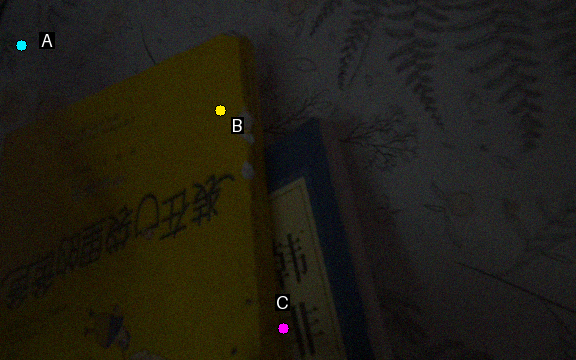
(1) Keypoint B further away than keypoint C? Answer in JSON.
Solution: {"answer": true}
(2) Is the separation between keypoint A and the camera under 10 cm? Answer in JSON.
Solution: {"answer": false}
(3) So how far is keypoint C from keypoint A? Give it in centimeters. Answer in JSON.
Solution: {"answer_cm": 25}
